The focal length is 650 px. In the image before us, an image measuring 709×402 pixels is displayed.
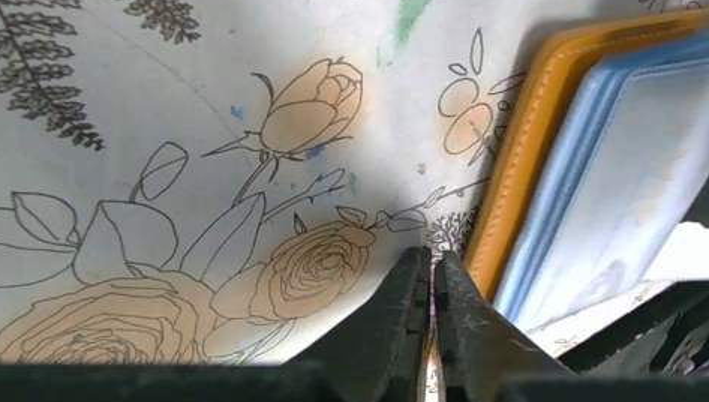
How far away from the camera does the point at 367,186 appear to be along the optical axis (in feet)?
0.413

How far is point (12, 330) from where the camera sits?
0.103 metres

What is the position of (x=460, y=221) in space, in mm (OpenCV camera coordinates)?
(25, 5, 151)

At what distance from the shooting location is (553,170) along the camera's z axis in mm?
141

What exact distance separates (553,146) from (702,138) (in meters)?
0.059

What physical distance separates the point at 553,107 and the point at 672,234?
0.099 meters

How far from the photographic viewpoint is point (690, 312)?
33.3 cm

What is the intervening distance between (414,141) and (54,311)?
0.066 meters

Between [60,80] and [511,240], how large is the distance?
0.358 feet

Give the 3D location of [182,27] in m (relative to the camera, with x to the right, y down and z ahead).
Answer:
(-0.022, -0.022, 0.086)

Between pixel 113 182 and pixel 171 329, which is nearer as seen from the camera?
pixel 113 182

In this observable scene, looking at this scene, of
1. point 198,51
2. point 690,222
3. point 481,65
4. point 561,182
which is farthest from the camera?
point 690,222

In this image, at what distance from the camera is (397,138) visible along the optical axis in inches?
4.78

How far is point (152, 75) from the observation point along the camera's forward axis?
0.088 metres

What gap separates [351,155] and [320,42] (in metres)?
0.025

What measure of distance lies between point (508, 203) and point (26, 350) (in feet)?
0.319

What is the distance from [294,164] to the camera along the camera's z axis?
11.2 centimetres

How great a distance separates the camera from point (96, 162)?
0.092m

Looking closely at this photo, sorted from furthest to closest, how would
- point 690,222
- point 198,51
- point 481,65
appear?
1. point 690,222
2. point 481,65
3. point 198,51

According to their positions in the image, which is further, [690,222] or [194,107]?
[690,222]

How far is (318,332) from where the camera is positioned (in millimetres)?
149

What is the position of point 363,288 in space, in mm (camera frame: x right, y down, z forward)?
(2, 20, 147)

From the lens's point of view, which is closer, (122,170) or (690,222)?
(122,170)
